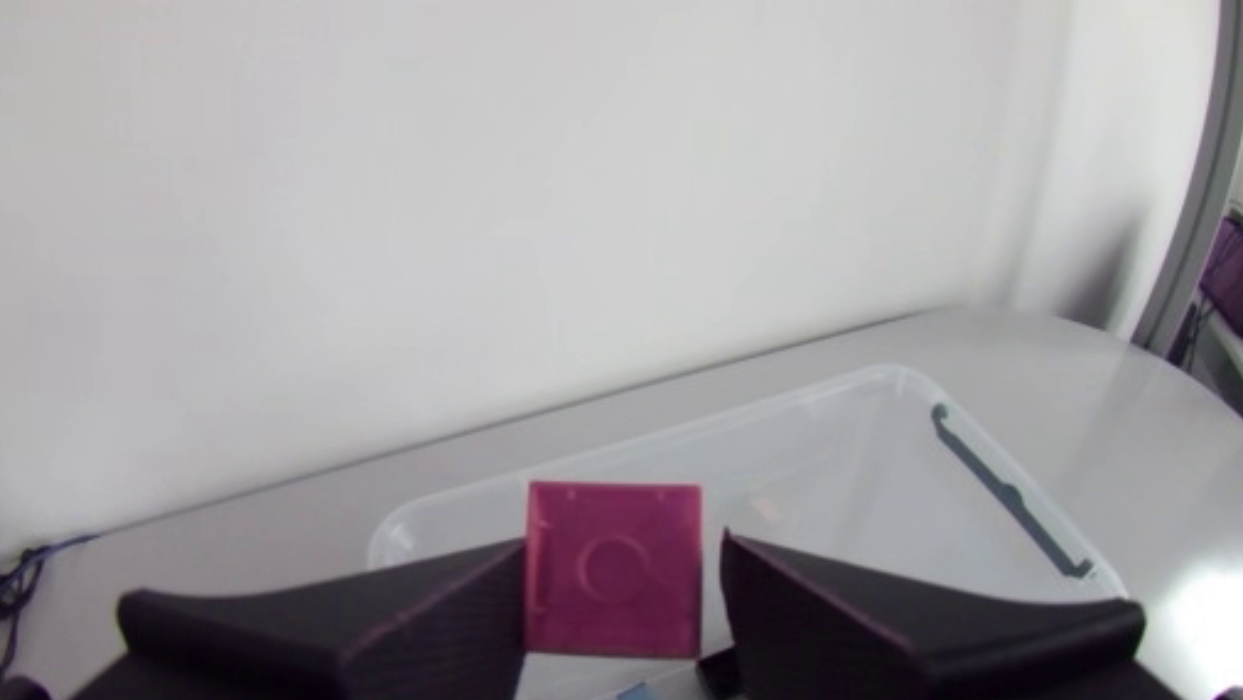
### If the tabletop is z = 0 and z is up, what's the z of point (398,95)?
approx. 30.6 centimeters

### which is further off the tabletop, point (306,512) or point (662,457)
point (662,457)

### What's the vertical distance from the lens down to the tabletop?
approx. 34.6 centimeters

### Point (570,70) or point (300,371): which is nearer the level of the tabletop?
point (300,371)

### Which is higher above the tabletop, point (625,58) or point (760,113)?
point (625,58)

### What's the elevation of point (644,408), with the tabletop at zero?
approx. 0.0 centimeters

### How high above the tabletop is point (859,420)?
approx. 15.3 centimeters

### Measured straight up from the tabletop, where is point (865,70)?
approx. 30.3 centimeters

